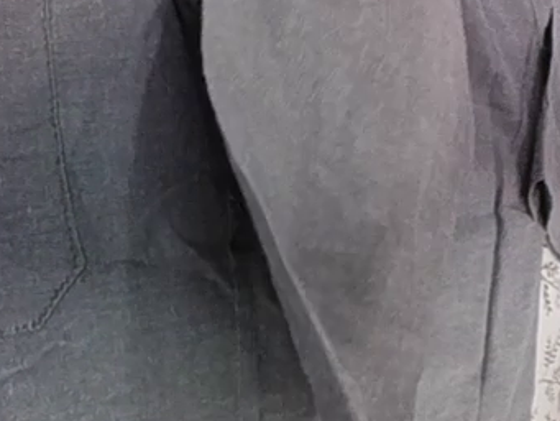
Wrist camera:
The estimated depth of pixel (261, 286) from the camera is 191 millimetres.
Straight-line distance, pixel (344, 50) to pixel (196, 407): 132 millimetres.
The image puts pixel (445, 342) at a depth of 275 millimetres.
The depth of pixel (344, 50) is 192 millimetres.
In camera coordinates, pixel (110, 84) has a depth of 153 millimetres.
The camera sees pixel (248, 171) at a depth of 168 millimetres.
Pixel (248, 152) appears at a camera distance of 169 millimetres.
